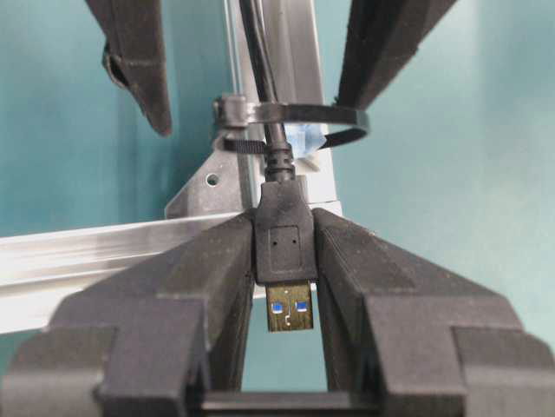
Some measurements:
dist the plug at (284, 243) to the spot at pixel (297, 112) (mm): 30
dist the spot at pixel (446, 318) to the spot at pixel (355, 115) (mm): 69
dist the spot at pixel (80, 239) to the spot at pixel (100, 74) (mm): 69
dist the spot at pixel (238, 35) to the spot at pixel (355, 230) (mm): 110
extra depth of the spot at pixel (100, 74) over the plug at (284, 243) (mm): 81
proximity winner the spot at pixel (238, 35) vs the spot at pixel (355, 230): spot at pixel (355, 230)
